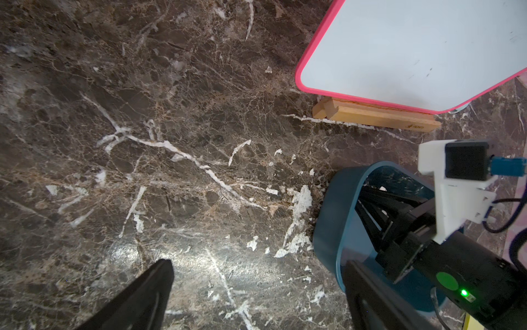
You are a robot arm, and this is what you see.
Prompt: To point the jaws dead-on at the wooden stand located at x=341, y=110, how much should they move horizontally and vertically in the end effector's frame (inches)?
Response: 3.7 in to the right / 1.8 in up

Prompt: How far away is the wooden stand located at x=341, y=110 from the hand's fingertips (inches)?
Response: 7.2 in

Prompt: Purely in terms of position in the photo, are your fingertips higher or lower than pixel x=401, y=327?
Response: higher

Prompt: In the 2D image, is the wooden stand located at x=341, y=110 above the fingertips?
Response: yes

